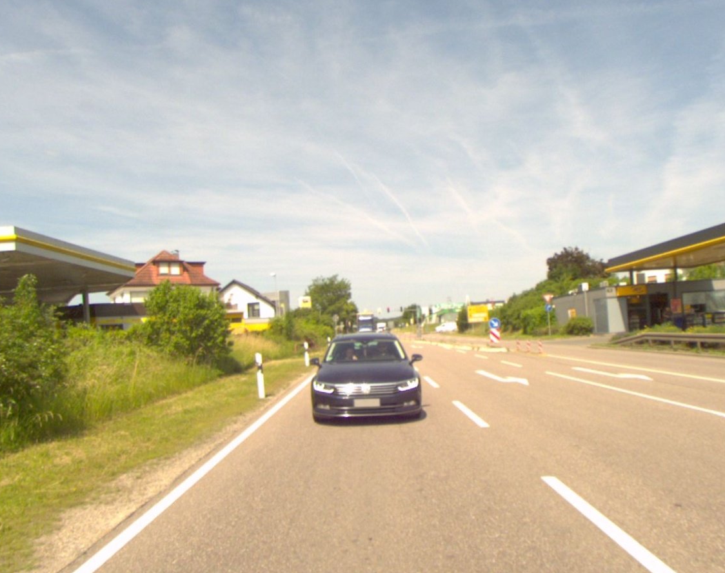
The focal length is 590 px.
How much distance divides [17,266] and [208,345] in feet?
45.7

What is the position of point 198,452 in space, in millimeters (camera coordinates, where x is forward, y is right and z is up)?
(8467, -2409, -2458)

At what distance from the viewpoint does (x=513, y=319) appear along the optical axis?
65.7m

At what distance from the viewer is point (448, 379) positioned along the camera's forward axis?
1758cm

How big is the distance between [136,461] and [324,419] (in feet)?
9.25

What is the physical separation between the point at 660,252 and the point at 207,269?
41464mm

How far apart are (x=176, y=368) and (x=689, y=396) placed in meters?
13.2

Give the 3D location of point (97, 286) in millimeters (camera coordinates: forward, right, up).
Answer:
(40335, -18103, -148)

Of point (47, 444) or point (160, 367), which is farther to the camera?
point (160, 367)

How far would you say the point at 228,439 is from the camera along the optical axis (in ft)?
30.8

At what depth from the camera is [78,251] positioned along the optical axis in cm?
2918

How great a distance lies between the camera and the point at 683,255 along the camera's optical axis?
113 ft

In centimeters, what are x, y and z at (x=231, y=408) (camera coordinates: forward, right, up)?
(1267, -286, -271)

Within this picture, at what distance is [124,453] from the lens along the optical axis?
27.6 ft

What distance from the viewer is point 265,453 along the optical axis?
26.1 ft

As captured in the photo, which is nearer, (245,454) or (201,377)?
(245,454)

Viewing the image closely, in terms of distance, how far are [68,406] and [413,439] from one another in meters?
6.49

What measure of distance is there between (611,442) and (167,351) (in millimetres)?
14880

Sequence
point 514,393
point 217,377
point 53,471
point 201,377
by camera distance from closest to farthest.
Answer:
point 53,471, point 514,393, point 201,377, point 217,377

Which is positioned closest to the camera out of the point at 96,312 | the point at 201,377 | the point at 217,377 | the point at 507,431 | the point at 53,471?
the point at 53,471

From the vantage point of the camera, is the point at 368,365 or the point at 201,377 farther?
the point at 201,377

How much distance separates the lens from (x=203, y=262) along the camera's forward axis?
195ft

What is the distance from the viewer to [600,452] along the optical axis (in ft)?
23.3
